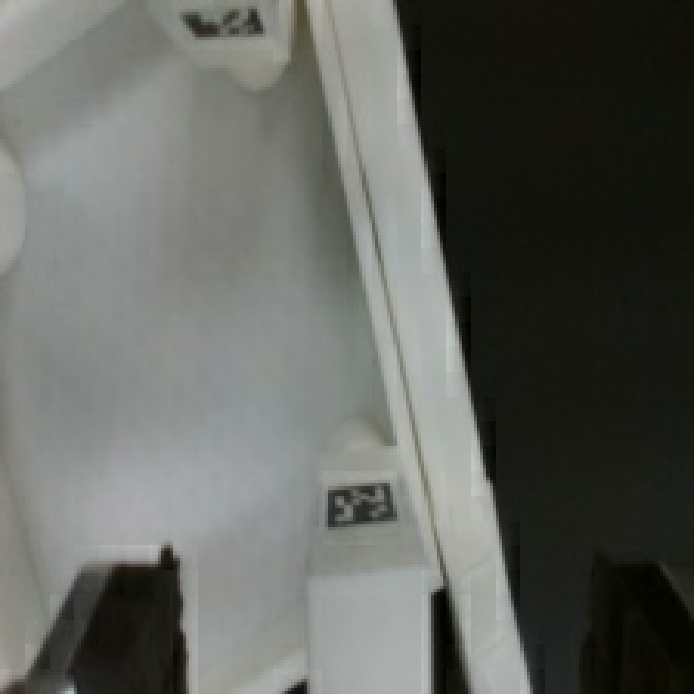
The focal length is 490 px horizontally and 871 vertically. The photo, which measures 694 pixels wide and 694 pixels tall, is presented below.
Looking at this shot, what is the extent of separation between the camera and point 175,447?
8.07 inches

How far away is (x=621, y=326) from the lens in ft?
0.685

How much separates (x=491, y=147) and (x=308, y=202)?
0.248 ft

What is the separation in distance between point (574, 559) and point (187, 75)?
19.9 centimetres

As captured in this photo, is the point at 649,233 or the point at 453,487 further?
the point at 649,233

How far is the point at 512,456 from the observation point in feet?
0.692

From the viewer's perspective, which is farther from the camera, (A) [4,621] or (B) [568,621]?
(B) [568,621]

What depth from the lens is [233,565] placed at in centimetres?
21.0

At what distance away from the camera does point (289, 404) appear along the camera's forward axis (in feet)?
0.674

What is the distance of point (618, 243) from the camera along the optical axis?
0.206 metres

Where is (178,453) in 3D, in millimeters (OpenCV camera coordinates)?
(-73, 26, 205)

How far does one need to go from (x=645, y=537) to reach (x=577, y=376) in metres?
0.053

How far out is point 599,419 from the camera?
212 mm

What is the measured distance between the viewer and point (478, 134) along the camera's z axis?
0.199 metres

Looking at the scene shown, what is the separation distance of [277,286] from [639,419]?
0.159 metres

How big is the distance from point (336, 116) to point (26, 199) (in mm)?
126

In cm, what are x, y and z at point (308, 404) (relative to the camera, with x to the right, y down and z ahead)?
(-1.8, 1.5, 20.6)

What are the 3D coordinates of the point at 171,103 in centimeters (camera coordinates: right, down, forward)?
(-7.1, -5.3, 19.3)

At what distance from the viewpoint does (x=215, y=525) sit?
20.9 cm

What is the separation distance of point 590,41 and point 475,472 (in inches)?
4.30

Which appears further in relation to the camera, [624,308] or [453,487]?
[624,308]
